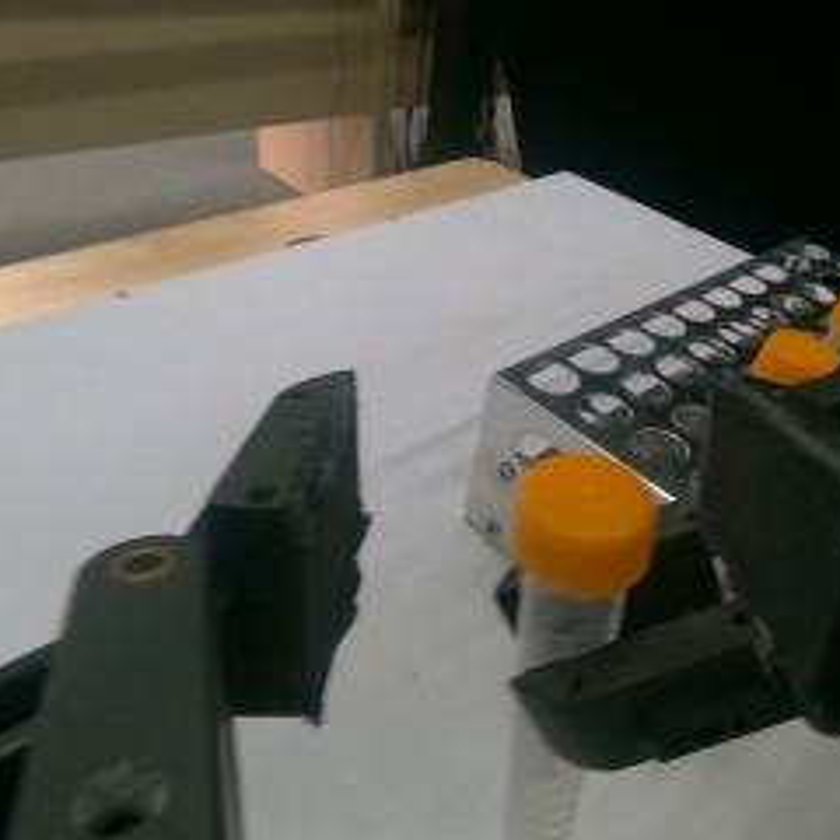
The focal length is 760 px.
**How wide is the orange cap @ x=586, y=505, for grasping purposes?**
Probably around 2.0 cm.

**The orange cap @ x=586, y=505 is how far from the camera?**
Roughly 11.1 cm from the viewpoint.

